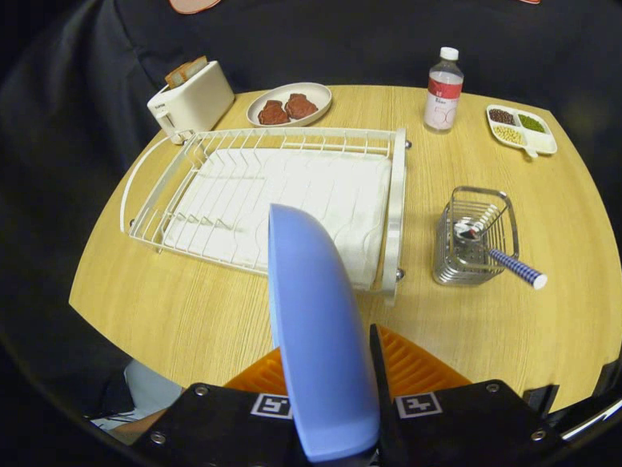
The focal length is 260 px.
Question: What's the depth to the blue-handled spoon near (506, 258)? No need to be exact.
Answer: I'd say 182 millimeters.

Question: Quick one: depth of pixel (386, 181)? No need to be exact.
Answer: Estimated at 365 millimeters.

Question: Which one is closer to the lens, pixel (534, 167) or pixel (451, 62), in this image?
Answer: The nearer one is pixel (451, 62).

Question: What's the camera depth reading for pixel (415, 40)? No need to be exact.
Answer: Close to 402 millimeters.

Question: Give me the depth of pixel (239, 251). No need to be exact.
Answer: Estimated at 363 millimeters.

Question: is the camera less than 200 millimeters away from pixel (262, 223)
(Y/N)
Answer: N

